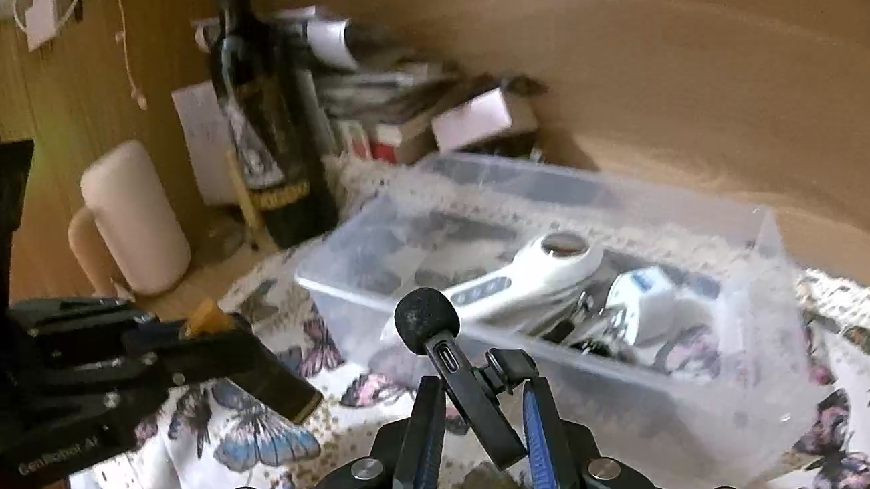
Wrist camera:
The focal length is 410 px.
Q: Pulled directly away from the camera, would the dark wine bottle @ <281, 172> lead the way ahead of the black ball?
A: Yes.
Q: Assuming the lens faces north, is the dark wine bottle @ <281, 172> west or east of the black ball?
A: West.
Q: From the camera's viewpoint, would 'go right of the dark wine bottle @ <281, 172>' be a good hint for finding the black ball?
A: Yes.
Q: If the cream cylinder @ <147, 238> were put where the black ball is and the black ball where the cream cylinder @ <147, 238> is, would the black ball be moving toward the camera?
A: No.
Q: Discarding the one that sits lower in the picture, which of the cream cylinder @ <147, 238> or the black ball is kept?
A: The cream cylinder.
